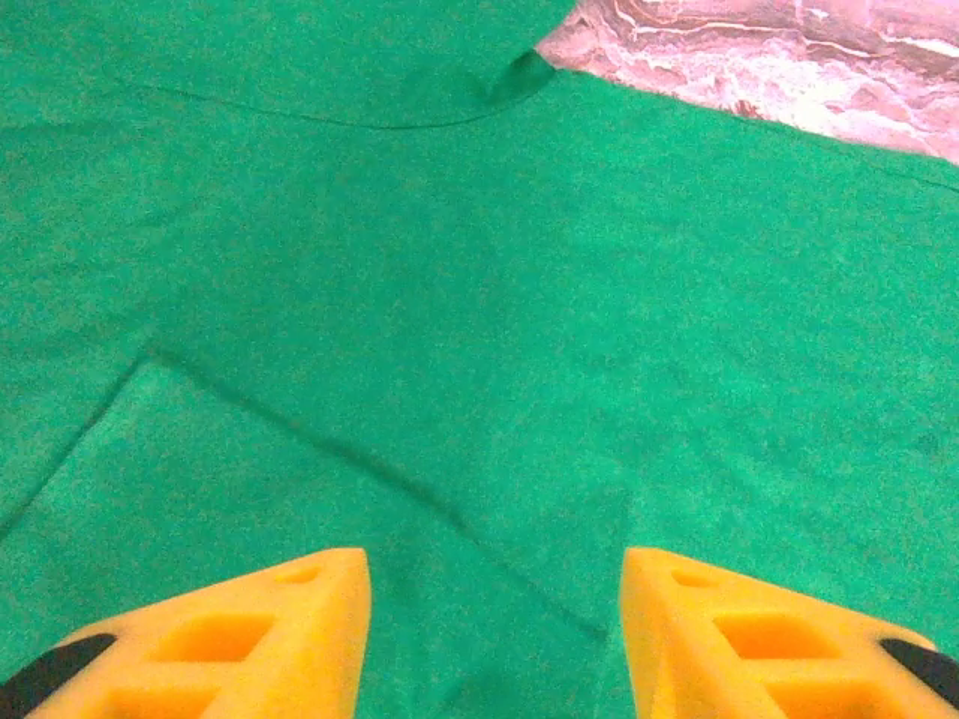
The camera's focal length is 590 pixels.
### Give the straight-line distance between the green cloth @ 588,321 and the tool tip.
0.13 meters.

